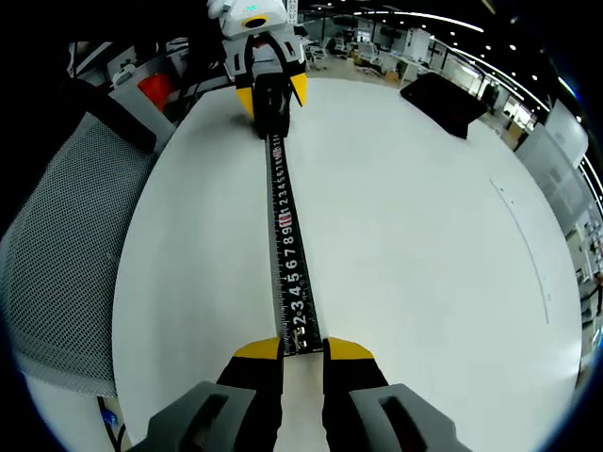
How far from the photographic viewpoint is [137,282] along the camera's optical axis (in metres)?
0.138

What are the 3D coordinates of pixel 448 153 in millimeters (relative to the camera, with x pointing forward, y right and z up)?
(254, 246, 146)

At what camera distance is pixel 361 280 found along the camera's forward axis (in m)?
0.150

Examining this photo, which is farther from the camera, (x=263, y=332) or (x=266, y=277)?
(x=266, y=277)

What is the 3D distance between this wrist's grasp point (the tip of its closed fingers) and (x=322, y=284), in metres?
0.037

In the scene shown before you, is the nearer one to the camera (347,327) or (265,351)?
(265,351)

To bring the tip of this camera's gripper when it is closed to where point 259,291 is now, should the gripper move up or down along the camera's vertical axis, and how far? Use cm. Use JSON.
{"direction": "up", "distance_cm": 2.3}

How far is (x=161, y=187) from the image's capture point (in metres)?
0.200

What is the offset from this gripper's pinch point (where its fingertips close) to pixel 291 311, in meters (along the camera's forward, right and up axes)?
(0.004, -0.013, 0.013)

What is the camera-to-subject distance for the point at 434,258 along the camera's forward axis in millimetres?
160

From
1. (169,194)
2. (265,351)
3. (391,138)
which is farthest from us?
(391,138)

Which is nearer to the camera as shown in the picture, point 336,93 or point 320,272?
point 320,272

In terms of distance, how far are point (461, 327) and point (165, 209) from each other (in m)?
0.322

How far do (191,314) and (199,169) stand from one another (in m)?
0.173

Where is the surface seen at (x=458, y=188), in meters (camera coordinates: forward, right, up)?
(0.212, 0.216, 0.071)

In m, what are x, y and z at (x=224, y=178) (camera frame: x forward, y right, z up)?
(0.204, -0.089, 0.068)

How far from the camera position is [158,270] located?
0.146 meters

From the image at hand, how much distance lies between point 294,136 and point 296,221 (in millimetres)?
151

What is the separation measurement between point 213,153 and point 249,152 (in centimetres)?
5.2

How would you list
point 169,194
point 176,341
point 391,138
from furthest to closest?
point 391,138, point 169,194, point 176,341

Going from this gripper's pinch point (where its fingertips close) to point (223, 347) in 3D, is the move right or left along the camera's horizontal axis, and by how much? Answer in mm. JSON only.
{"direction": "left", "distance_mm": 62}

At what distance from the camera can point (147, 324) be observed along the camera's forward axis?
0.120 meters

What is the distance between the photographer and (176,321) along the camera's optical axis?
126mm

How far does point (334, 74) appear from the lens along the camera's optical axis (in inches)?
92.94

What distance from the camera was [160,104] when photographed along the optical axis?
661mm

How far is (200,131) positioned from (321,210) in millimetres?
264

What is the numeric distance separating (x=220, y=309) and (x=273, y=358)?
0.073 meters
